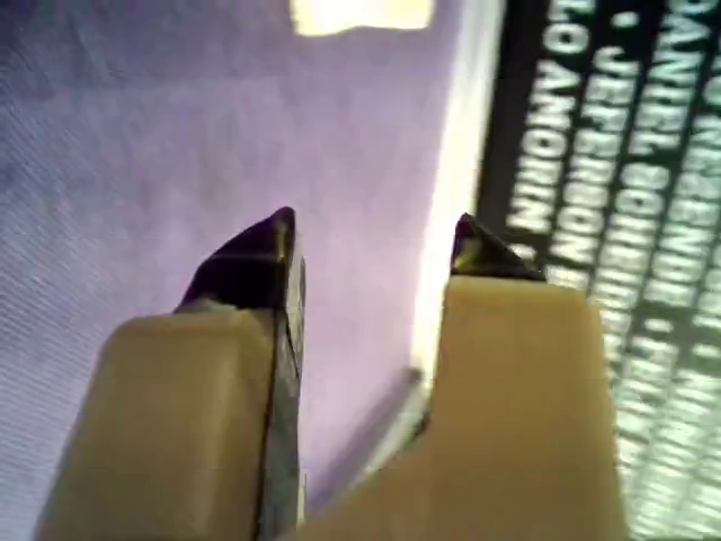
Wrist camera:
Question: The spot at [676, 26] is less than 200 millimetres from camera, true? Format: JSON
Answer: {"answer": false}

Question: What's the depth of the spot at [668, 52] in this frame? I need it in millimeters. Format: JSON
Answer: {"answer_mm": 447}

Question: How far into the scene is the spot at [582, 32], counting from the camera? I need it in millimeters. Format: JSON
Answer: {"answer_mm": 467}

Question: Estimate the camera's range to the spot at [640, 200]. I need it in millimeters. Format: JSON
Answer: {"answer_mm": 490}

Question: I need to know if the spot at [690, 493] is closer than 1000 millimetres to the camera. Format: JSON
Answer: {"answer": true}

